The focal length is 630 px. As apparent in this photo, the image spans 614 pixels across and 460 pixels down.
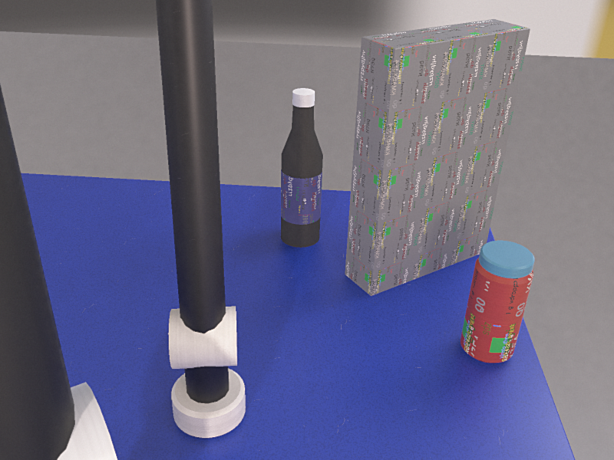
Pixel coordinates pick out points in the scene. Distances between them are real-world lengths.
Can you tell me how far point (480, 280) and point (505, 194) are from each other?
7.203 ft

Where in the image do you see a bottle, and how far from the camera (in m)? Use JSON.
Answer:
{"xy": [301, 175], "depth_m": 0.879}

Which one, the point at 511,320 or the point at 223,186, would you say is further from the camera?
the point at 223,186

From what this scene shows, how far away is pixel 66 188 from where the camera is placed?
1.083 m

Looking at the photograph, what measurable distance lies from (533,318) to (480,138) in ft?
4.435

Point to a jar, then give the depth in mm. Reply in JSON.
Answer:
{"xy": [496, 300], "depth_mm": 681}

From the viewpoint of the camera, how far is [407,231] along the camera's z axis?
81.9 centimetres

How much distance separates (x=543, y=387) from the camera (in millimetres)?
700

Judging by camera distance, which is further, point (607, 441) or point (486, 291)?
point (607, 441)

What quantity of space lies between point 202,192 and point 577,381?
157.2 cm

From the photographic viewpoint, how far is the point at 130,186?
109.7 cm

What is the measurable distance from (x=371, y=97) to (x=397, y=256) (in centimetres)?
22.1

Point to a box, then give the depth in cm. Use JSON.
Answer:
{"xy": [429, 147], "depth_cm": 77.0}

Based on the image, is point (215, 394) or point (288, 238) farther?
point (288, 238)

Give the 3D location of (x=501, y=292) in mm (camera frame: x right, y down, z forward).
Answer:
(210, 67, 675)

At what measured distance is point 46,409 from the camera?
334 millimetres

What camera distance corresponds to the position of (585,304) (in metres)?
2.076

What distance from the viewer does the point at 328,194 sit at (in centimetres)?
109.3

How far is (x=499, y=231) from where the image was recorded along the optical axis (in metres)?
2.481

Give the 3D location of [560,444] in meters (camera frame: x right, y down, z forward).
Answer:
(0.256, 0.217, 0.632)
